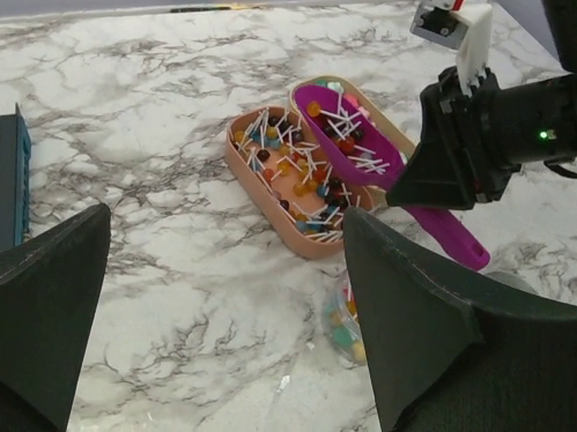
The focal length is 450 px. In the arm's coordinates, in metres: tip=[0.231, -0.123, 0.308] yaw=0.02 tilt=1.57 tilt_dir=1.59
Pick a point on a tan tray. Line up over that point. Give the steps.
Tan tray: pixel (308, 247)
Spot straight below the gripper: (188, 408)
Offset right in the image ≈ 0.107 m
Offset up in the image ≈ 0.143 m
Image right, in the arm's axes = (cos(yaw), sin(yaw)) = (cos(0.02), sin(0.02)) = (1.000, 0.020)
Image up, in the arm's axes = (-sin(yaw), cos(yaw)) = (-0.020, 1.000)
Move = offset right × image right + offset up × image up = 0.107 × (1.000, 0.020) + 0.143 × (-0.020, 1.000) = (0.104, 0.145) m
New position = tip + move = (0.231, -0.123) + (0.104, 0.145) = (0.335, 0.022) m
Distance to move = √(0.104² + 0.145²) = 0.178 m
Lined up before moving (within 0.02 m)? 0.178 ≥ 0.02, so no
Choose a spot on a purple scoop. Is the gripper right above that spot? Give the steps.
Purple scoop: pixel (439, 223)
Spot straight below the gripper: (188, 408)
Offset right in the image ≈ 0.205 m
Offset up in the image ≈ 0.130 m
Image right, in the arm's axes = (cos(yaw), sin(yaw)) = (cos(0.02), sin(0.02)) = (1.000, 0.020)
Image up, in the arm's axes = (-sin(yaw), cos(yaw)) = (-0.020, 1.000)
Move = offset right × image right + offset up × image up = 0.205 × (1.000, 0.020) + 0.130 × (-0.020, 1.000) = (0.202, 0.134) m
New position = tip + move = (0.231, -0.123) + (0.202, 0.134) = (0.433, 0.011) m
Distance to move = √(0.202² + 0.134²) = 0.242 m
Lined up (within 0.02 m)? 0.242 ≥ 0.02, so no
